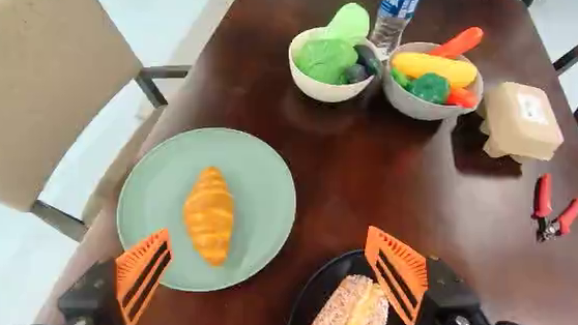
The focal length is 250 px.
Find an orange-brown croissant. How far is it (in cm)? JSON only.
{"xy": [207, 217], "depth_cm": 32.4}
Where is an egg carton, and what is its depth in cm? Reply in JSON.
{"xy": [521, 121], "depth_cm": 39.0}
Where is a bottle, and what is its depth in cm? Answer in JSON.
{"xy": [399, 0], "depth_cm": 44.7}
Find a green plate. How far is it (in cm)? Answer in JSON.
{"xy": [265, 175], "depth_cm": 39.7}
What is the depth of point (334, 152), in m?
0.435
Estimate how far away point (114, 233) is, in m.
0.356
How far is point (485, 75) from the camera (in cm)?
53.9
